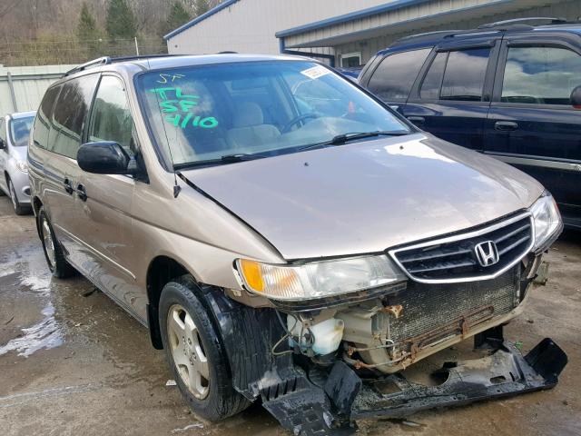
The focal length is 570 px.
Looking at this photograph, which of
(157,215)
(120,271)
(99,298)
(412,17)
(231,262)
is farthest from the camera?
(412,17)

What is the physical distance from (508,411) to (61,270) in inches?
164

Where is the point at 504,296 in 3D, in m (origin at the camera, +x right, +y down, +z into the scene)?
(1.02, 0.37, 2.72)

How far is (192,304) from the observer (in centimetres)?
266

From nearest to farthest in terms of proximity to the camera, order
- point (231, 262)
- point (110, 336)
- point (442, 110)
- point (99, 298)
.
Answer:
point (231, 262) < point (110, 336) < point (99, 298) < point (442, 110)

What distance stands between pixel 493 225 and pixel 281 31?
19.1 meters

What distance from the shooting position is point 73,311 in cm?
473

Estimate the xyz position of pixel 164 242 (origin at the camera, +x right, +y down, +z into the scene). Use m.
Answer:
(-0.62, 0.12, 2.82)

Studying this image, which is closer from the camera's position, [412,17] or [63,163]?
[63,163]

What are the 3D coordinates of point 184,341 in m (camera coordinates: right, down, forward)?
(-0.54, 0.63, 2.90)

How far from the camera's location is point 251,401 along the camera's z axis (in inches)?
99.5

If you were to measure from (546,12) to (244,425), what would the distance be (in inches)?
442

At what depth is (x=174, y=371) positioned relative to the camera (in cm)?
310

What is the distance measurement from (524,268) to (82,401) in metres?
2.52

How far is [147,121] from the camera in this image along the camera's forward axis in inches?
124

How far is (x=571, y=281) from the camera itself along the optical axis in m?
4.47

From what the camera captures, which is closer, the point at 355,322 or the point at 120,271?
the point at 355,322

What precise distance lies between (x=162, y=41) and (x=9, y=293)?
146ft

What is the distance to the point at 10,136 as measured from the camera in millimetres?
9430

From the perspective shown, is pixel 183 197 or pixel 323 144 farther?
pixel 323 144

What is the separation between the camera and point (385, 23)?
547 inches

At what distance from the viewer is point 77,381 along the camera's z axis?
353 cm

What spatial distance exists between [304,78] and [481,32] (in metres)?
2.92
